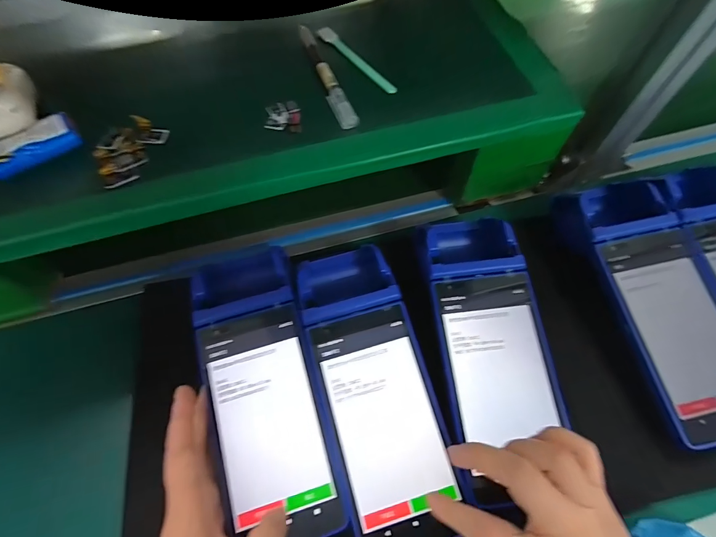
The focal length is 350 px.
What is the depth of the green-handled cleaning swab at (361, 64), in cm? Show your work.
Edges: (319, 29), (397, 91)
Real size ≈ 9.4 cm
Apparent size = √((397 - 319)² + (91 - 29)²) = 100 px
Distance = focal length × real size / apparent size = 350 × 9.4 / 100 = 32.9 cm
